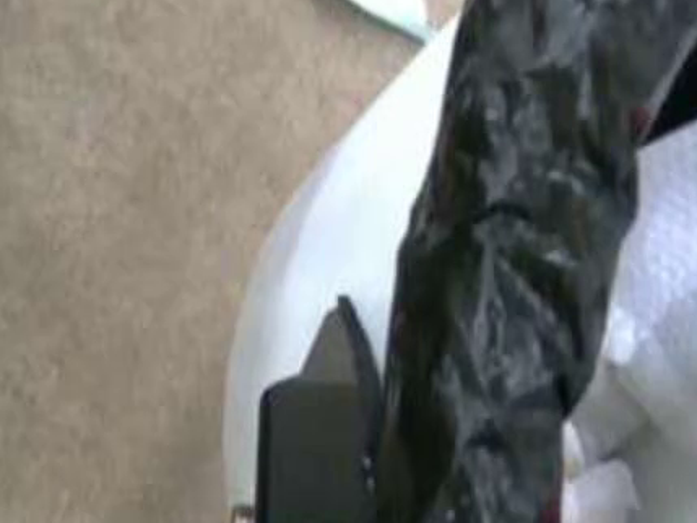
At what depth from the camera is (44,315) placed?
0.449 metres

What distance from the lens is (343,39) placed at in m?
0.636

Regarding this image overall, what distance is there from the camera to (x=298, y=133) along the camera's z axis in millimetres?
581

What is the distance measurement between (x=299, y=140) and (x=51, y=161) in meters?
0.177

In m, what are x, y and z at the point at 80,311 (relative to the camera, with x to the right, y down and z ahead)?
(-0.159, 0.022, 0.459)

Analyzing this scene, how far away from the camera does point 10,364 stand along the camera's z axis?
430mm

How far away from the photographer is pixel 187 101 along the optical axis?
547 millimetres

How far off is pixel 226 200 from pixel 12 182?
136 millimetres

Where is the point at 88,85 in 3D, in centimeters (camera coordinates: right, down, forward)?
(-17.0, -8.6, 51.7)

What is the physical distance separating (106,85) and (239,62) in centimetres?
10.1

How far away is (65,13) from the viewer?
0.529 m

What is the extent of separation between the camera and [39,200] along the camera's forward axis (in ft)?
1.552

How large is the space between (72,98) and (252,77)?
0.132m

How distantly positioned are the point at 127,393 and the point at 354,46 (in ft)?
0.963

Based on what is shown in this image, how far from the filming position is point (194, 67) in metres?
0.560

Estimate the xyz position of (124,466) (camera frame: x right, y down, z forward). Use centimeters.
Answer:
(-12.8, 8.8, 43.7)

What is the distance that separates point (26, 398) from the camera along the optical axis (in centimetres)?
42.7
